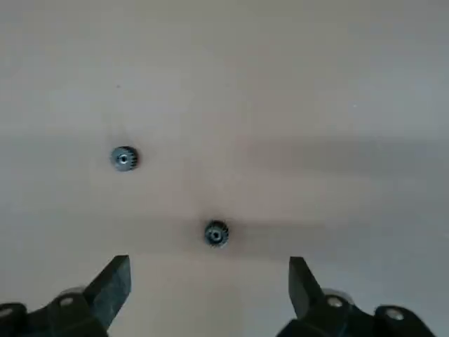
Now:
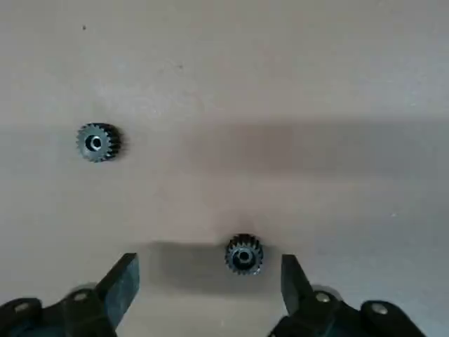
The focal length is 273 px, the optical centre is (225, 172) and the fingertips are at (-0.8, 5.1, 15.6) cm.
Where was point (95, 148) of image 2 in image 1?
[123, 162]
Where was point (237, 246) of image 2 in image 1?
[211, 229]
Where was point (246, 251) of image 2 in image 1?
[217, 232]
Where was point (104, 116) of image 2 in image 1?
[129, 141]
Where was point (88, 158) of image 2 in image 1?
[118, 168]
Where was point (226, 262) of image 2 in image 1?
[203, 239]
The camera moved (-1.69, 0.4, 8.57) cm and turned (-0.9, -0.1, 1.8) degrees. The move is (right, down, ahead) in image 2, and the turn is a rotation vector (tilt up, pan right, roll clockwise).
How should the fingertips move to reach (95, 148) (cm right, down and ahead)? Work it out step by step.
Same point in image 1: (123, 162)
Lens distortion: small
Without the rotation = (123, 162) rotated by (0.9, 0.1, -1.8) degrees = (123, 161)
Shift in x = 123 − 95 = 28 px
Pixels from centre = 123 − 225 = -102 px
Depth = (focal length × move right − pixels from centre × move ahead) / shift = (273 × (-1.69) − (-102) × 8.57) / 28 = (-461.37 − (-874.14)) / 28 = 412.77 / 28 = 14.7 cm
Right of the camera = (x − centre x) × depth / focal length = (95 − 225) × 14.7 / 273 = -7.0 cm
Down from the camera = (y − centre y) × depth / focal length = (148 − 172) × 14.7 / 273 = -1.3 cm
Offset = (right, down, depth) − fingertips = (-7.0, -1.3, 14.7) − (-0.8, 5.1, 15.6) = (-6.2, -6.4, -0.9) cm
Between the fingers? no
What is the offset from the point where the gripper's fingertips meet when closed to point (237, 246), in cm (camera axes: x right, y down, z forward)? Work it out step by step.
Same point in image 1: (211, 229)
Lens distortion: small
Without the rotation = (211, 229) rotated by (0.9, 0.1, -1.8) degrees = (213, 225)
Shift in x = 213 − 237 = -24 px
Pixels from centre = 213 − 225 = -12 px
Depth = (focal length × move right − pixels from centre × move ahead) / shift = (273 × (-1.69) − (-12) × 8.57) / (-24) = (-461.37 − (-102.84)) / (-24) = -358.53 / (-24) = 14.9 cm
Right of the camera = (x − centre x) × depth / focal length = (237 − 225) × 14.9 / 273 = 0.7 cm
Down from the camera = (y − centre y) × depth / focal length = (246 − 172) × 14.9 / 273 = 4.0 cm
Offset = (right, down, depth) − fingertips = (0.7, 4.0, 14.9) − (-0.8, 5.1, 15.6) = (1.5, -1.1, -0.7) cm
Between the fingers? maybe
